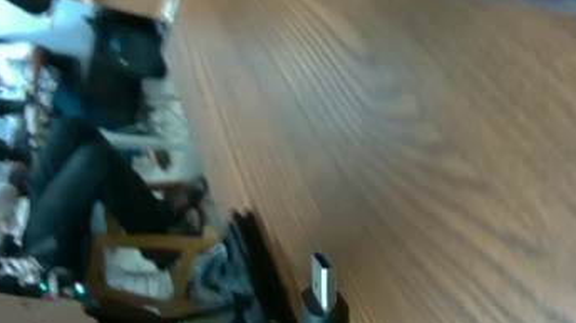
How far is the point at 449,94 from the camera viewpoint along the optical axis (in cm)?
30.1

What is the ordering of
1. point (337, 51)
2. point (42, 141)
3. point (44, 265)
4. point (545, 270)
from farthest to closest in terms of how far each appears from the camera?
point (42, 141) > point (44, 265) > point (337, 51) > point (545, 270)

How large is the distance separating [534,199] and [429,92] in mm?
97

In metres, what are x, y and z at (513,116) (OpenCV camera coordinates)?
(0.112, -0.023, 0.261)

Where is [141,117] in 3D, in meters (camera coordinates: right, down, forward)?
(-0.906, -0.272, 3.536)

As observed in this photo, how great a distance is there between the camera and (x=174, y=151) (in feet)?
10.698

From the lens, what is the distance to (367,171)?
1.185 ft

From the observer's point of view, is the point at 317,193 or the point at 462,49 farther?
the point at 317,193

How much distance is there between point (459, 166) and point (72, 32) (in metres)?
3.494

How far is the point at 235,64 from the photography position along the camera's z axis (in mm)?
576

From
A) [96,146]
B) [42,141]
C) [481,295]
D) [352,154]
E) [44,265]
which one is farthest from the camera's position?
[42,141]

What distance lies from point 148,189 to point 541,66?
1.998m

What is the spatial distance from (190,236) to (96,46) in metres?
1.768

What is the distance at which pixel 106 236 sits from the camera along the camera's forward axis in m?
1.924

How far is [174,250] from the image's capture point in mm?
2137

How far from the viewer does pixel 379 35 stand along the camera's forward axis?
0.364 m

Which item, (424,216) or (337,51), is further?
(337,51)

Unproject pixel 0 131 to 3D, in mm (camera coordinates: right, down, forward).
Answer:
(-1136, -119, 2293)

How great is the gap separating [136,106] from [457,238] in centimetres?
343.6

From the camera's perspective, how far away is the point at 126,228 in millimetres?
2038

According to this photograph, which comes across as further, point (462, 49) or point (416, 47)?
point (416, 47)

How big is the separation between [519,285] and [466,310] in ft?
0.121

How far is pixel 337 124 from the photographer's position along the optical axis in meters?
0.399
